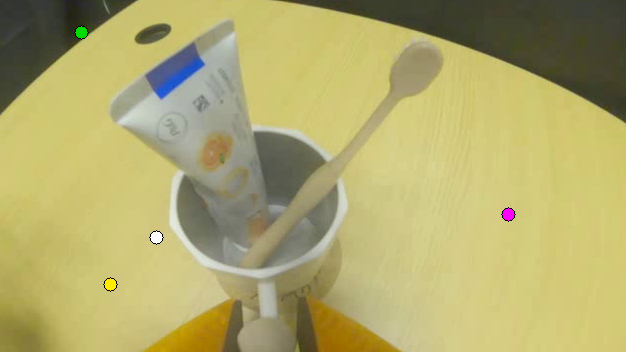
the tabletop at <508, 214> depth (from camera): 258 millimetres.
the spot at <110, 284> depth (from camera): 208 millimetres.
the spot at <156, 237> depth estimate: 235 millimetres.
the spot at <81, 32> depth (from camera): 686 millimetres.
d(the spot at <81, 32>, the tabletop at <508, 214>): 1102 millimetres.
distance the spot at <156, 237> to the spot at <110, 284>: 62 millimetres.
